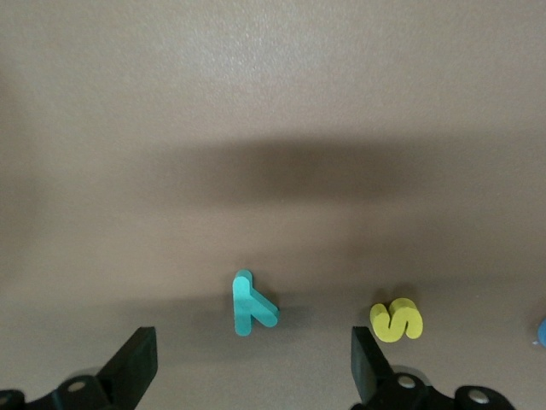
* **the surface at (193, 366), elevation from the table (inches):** 0.0
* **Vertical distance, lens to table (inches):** 5.9
